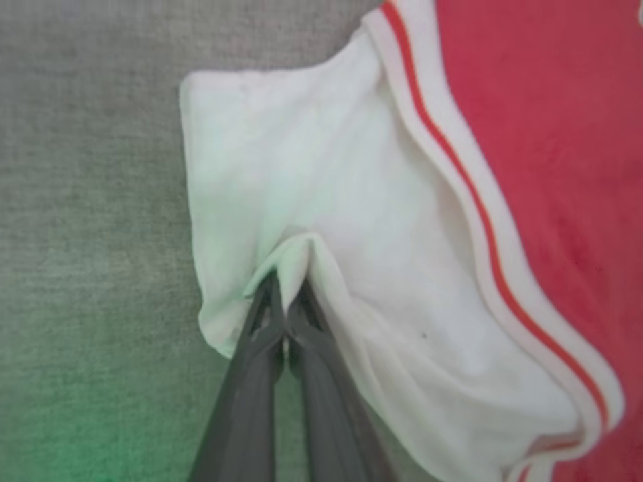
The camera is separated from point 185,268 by four inches.
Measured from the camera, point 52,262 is three inches away.
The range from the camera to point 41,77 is three inches.
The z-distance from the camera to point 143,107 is three inches.
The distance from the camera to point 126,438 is three inches.
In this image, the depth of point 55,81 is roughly three inches.
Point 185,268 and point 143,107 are two inches apart.
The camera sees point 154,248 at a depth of four inches.
